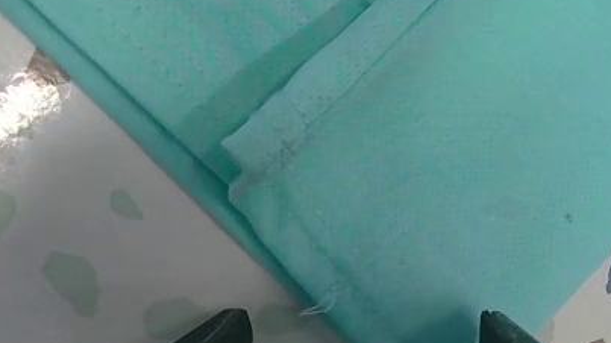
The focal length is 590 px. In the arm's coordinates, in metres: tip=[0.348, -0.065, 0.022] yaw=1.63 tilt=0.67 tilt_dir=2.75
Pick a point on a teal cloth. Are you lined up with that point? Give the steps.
Teal cloth: pixel (443, 69)
Going straight down, the gripper lands at: (349, 305)
Gap right in the image ≈ 0.027 m
Gap up in the image ≈ 0.062 m
Image right, in the arm's axes = (cos(yaw), sin(yaw)) = (cos(1.63), sin(1.63)) = (-0.059, 0.998)
Image up, in the arm's axes = (-sin(yaw), cos(yaw)) = (-0.998, -0.059)
Move = gap right * image right + gap up * image up = 0.027 * (-0.059, 0.998) + 0.062 * (-0.998, -0.059) = (-0.063, 0.023) m
Goal = tip + move = (0.348, -0.065) + (-0.063, 0.023) = (0.285, -0.042) m
Length of the move = sqrt((-0.063)^2 + 0.023^2) = 0.067 m
Lined up (within 0.02 m)? 0.067 >= 0.02, so no
